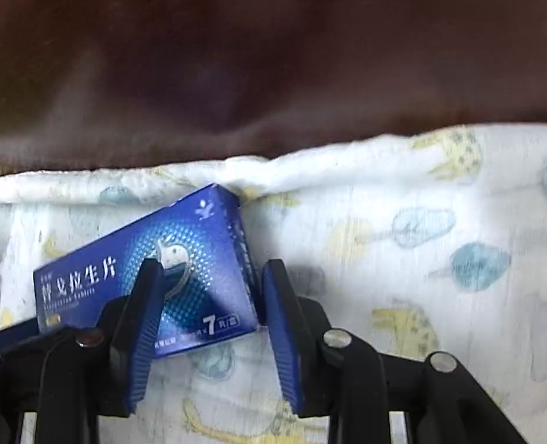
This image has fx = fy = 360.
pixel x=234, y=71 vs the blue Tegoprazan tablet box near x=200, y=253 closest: pixel x=234, y=71
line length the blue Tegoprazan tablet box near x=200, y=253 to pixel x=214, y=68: 60 mm
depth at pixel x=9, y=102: 104 mm
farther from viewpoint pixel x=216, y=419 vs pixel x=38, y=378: pixel x=216, y=419
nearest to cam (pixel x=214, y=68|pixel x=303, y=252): pixel x=214, y=68
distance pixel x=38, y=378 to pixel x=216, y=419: 78 mm
